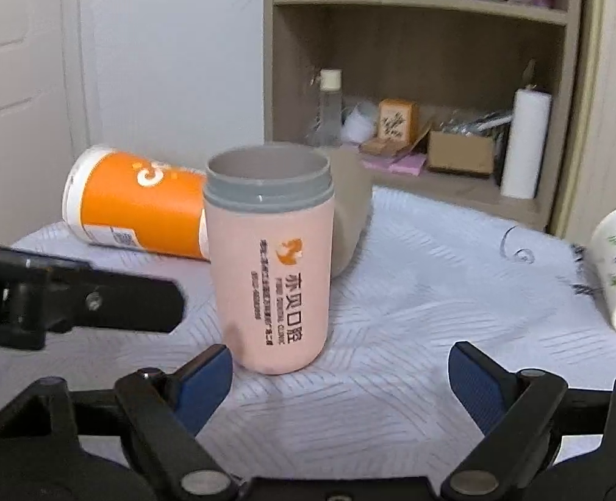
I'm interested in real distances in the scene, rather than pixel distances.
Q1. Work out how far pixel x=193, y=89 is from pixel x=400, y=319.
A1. Somewhere around 115.1 cm.

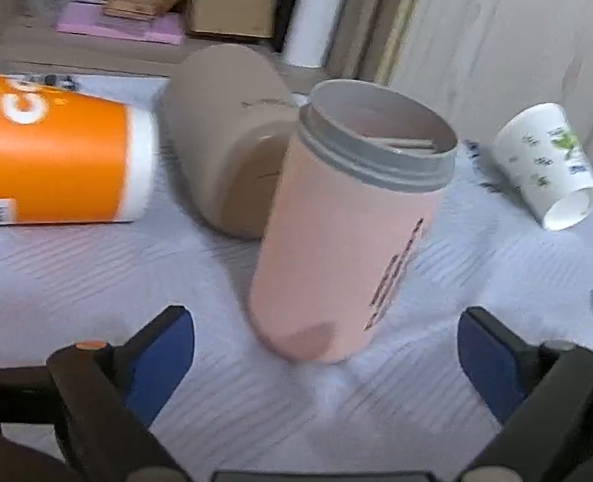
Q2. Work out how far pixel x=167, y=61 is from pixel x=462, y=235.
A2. Somewhere around 48.8 cm.

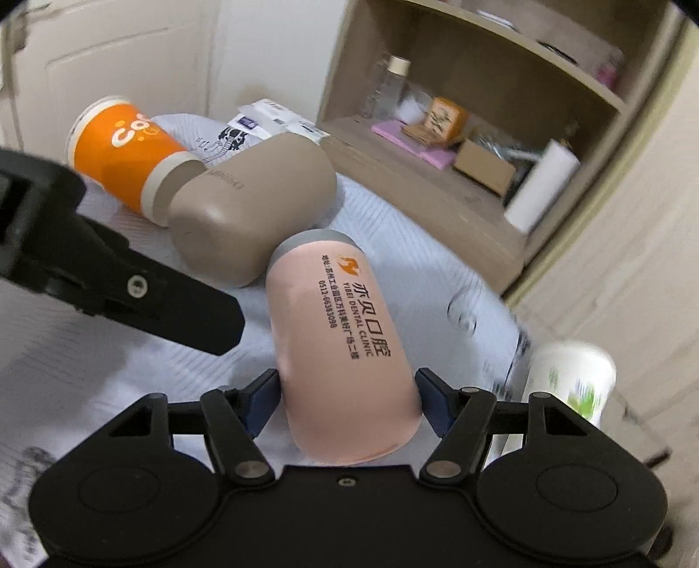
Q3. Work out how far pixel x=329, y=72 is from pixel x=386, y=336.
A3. Somewhere around 59.6 cm.

